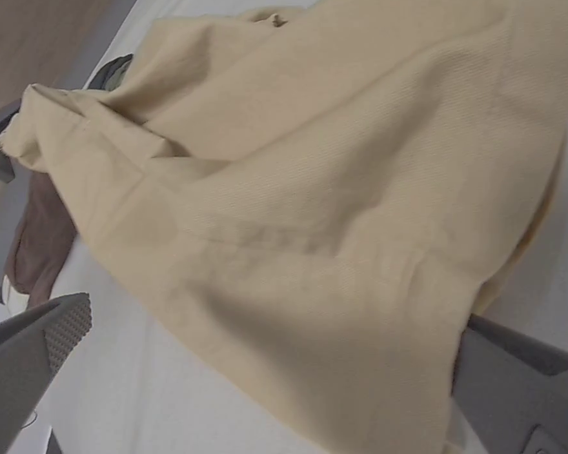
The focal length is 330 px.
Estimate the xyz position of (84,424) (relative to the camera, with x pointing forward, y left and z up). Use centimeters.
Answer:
(28.6, 18.4, -20.6)

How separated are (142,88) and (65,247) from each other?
14.33 inches

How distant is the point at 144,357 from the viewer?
260mm

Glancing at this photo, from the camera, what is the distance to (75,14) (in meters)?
0.832

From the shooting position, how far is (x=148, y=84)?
206mm

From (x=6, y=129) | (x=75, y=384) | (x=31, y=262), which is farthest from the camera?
(x=31, y=262)

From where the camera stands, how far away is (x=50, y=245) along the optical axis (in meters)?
0.464

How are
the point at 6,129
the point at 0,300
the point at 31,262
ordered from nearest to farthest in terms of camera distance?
1. the point at 6,129
2. the point at 31,262
3. the point at 0,300

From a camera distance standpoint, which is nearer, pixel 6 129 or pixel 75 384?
pixel 6 129

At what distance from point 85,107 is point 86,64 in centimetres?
95.3

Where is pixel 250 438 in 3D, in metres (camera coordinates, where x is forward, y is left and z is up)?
(0.177, 0.015, -0.118)

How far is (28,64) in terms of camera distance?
75.3cm

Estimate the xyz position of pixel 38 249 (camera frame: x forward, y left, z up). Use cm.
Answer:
(47.2, 39.5, -5.9)

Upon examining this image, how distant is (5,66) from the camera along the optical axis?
2.311 feet

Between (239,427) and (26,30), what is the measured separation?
1171 mm

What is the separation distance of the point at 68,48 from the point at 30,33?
0.449 ft

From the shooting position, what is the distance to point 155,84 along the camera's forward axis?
0.676 feet

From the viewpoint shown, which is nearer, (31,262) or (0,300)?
(31,262)

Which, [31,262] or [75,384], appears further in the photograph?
[31,262]

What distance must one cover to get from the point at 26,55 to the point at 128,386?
1031mm

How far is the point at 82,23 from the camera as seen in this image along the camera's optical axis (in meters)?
0.853

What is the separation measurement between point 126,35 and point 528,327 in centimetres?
99.0

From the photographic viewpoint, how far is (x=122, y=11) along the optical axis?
3.178ft
